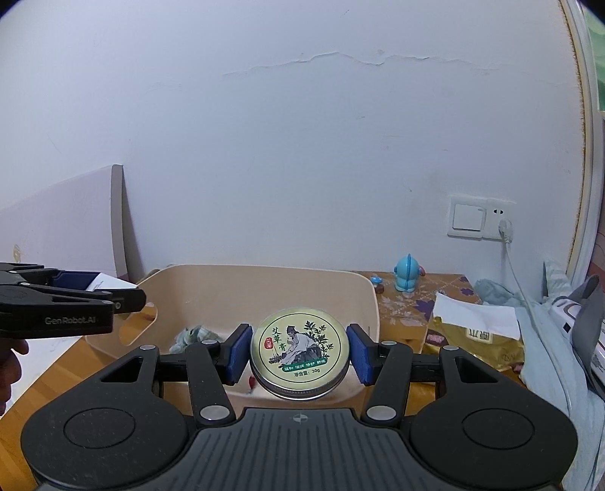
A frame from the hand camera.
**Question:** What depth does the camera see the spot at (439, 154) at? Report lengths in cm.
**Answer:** 48.4

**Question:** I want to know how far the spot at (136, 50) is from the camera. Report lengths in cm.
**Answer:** 47.6

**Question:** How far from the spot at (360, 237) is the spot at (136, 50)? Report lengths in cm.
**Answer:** 75.2

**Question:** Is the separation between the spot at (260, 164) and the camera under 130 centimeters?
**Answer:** Yes.

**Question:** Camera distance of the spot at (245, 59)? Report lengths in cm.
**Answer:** 46.8

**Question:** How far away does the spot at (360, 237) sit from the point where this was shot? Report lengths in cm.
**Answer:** 58.6

